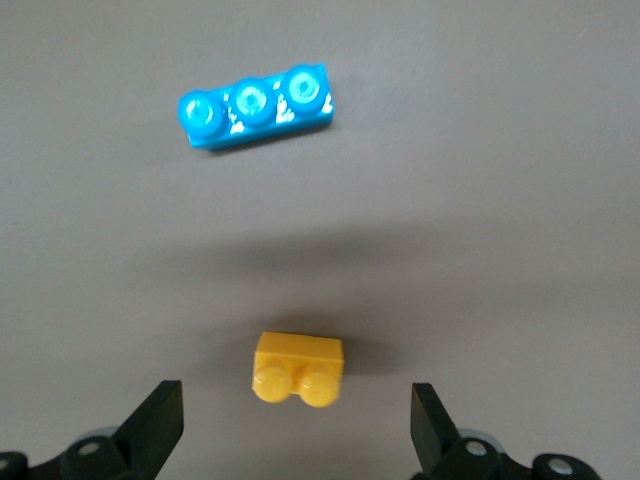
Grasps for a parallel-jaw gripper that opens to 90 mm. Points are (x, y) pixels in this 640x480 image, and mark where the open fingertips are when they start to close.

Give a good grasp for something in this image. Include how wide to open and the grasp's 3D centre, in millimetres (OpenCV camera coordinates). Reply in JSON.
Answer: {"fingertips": [[250, 70], [270, 150]], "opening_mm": 53, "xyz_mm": [-42, -89, 258]}

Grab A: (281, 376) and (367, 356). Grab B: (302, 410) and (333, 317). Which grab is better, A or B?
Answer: B

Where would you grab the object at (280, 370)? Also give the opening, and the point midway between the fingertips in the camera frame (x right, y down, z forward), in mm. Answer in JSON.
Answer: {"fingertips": [[289, 402], [308, 323]], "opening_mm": 66, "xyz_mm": [-18, 89, 290]}

